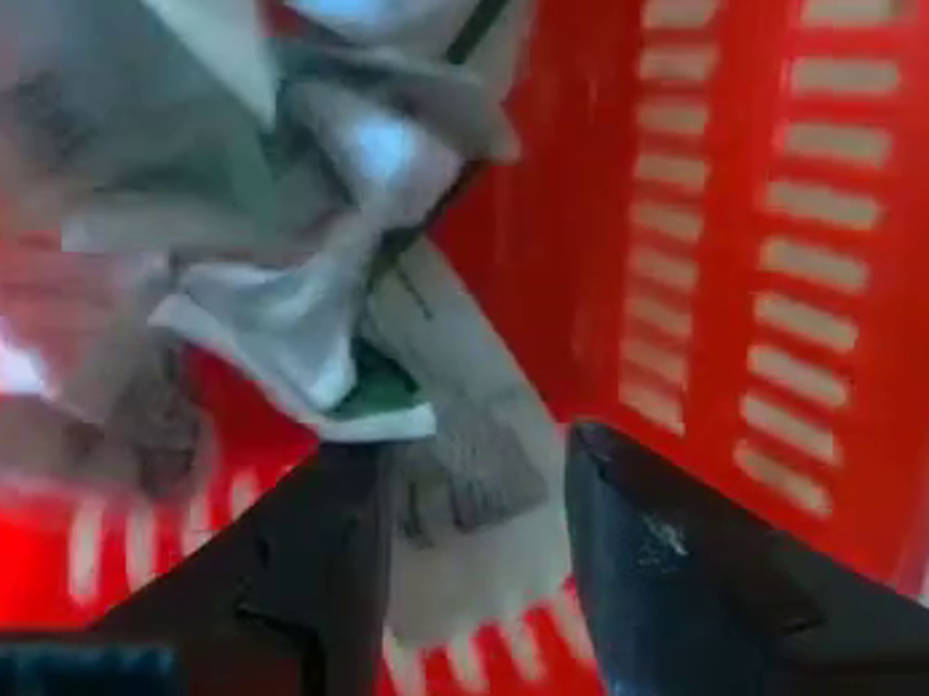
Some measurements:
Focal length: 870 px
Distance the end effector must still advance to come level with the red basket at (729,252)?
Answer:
1.3 cm.
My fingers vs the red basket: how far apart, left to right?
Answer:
3.2 cm to the right.
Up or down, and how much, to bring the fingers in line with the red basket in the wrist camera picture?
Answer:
2.4 cm up.
